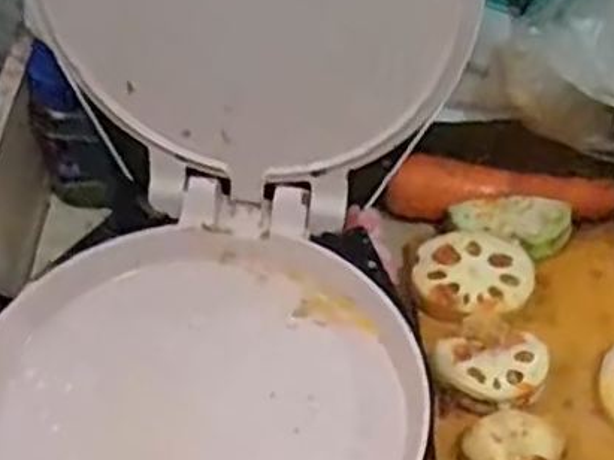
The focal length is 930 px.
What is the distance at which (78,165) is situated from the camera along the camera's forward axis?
69.3 cm

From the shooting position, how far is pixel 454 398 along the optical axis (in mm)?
586

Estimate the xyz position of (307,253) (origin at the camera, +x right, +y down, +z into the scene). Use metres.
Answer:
(0.000, 0.016, 0.629)

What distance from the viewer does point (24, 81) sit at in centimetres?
66.2

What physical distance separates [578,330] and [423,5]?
0.244 metres

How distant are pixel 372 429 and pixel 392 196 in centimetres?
19.9

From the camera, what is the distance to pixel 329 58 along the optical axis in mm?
582

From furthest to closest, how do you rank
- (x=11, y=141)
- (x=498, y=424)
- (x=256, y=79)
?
(x=11, y=141), (x=256, y=79), (x=498, y=424)

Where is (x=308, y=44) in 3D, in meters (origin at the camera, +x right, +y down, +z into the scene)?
(0.001, -0.113, 0.579)

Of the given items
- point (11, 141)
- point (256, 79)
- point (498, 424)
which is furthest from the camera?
point (11, 141)

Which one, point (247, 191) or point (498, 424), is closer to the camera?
point (498, 424)

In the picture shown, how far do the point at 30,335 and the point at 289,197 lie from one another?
0.190m

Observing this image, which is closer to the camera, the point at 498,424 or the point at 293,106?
the point at 498,424

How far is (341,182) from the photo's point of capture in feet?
2.084

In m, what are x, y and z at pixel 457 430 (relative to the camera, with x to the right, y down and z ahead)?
(0.095, 0.126, 0.576)

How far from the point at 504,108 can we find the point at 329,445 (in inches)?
10.56

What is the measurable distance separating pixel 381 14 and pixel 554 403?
0.878 feet

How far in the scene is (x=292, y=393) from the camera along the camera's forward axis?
57.0cm

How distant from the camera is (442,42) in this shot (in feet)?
1.849

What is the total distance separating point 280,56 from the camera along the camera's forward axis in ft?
1.924

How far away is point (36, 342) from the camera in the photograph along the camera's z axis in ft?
1.932

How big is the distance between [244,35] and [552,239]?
25.9 cm

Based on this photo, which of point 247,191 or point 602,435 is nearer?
point 602,435
